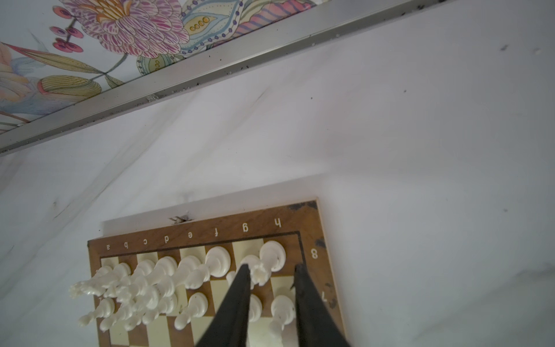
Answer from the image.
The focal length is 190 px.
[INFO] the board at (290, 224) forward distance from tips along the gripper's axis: 38 mm
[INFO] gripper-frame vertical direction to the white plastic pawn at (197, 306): down
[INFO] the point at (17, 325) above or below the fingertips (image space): below
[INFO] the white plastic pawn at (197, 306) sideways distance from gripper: left by 53 mm
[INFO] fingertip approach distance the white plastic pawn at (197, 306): 24 mm
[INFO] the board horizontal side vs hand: right
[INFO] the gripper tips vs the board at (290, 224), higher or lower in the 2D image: lower
